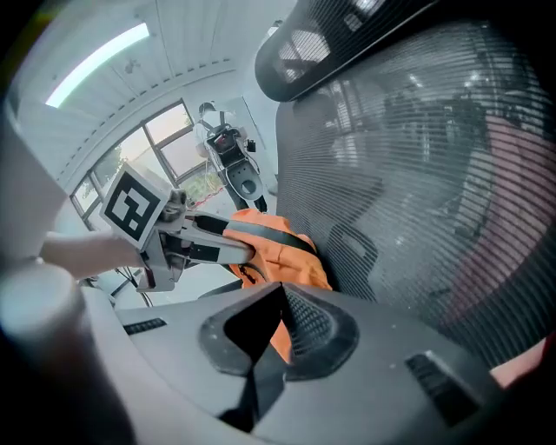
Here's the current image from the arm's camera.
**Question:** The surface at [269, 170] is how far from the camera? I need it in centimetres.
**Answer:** around 247.1 cm

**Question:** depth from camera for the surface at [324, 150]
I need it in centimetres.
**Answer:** around 19.0 cm

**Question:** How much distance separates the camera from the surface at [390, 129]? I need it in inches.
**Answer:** around 3.6 in

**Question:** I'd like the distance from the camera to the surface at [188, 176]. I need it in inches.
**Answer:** around 94.4 in

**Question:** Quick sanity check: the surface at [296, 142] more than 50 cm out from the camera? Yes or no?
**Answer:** no

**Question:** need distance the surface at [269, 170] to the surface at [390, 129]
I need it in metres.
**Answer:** around 2.544 m

